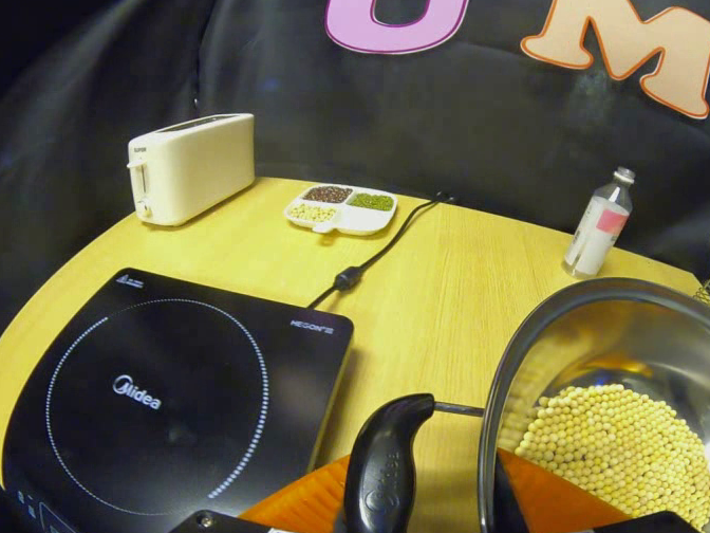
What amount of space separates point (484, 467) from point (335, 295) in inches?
10.80

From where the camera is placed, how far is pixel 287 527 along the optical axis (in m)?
0.066

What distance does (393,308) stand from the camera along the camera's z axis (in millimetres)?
334

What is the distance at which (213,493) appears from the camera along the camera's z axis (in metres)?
0.127

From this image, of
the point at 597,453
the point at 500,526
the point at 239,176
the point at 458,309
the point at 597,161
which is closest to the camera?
the point at 500,526

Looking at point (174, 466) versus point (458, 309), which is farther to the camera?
point (458, 309)

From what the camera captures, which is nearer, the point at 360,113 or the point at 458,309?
the point at 458,309

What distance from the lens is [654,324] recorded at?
0.150 m

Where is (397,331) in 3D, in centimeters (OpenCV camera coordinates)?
(3.9, 6.8, 30.7)

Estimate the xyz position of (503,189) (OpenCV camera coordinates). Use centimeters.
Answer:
(25.1, -16.1, 54.1)

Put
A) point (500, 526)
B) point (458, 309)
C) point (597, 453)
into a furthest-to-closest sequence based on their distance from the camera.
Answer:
point (458, 309) > point (597, 453) > point (500, 526)

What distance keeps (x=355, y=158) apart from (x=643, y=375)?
23.93 inches

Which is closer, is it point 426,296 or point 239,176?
point 426,296

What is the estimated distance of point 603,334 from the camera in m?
0.161

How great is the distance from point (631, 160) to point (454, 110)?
0.314m

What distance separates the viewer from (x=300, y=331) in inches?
9.21

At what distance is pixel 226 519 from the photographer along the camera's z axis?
0.198 ft

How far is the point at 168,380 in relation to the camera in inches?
7.40

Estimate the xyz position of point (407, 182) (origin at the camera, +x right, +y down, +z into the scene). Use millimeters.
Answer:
(91, -181, 616)

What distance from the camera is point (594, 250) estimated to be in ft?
1.222

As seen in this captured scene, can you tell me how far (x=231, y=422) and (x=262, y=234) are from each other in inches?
12.96

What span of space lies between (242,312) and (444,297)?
211 mm

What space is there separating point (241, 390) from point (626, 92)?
644mm
